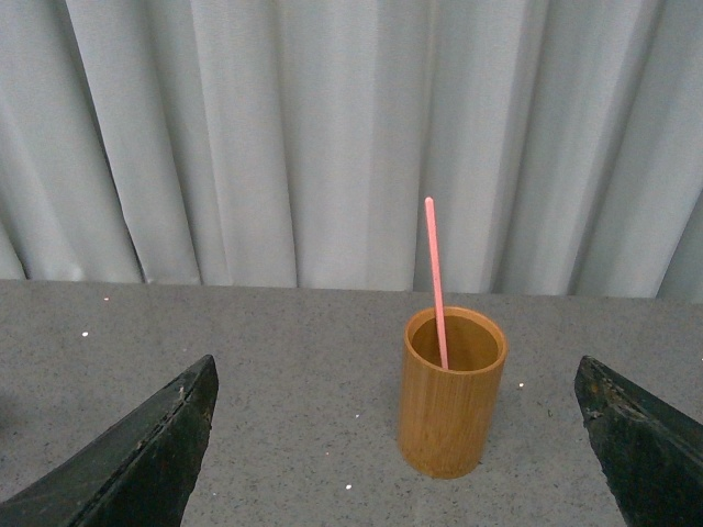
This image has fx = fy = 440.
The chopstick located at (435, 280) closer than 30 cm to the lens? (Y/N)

N

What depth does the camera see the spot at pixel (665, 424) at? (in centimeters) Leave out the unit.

7.5

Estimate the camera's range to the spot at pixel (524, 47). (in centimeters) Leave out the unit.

47.0

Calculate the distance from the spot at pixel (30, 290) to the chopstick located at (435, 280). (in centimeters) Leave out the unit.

59.8

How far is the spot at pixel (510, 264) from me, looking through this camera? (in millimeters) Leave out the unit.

664

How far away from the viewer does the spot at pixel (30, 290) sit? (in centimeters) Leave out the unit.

63.0

